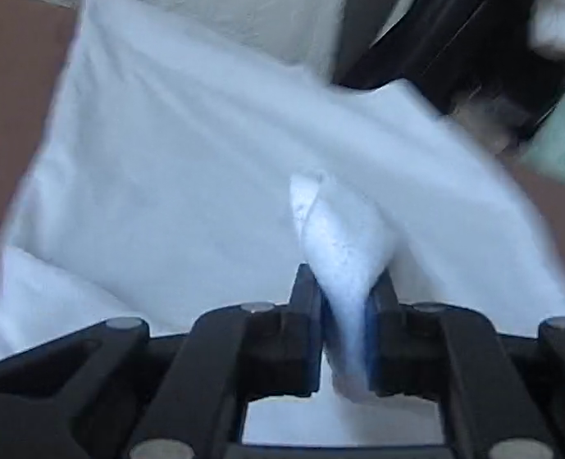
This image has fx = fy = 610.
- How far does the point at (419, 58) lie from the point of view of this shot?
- 100.3 centimetres.
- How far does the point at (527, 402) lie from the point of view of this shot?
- 7.4 centimetres.
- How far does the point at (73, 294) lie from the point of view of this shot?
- 32.4 centimetres.
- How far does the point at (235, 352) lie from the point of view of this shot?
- 9.1 centimetres.
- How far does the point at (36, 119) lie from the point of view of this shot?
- 42.7 centimetres.
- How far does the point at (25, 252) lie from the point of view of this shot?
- 32.9 centimetres.
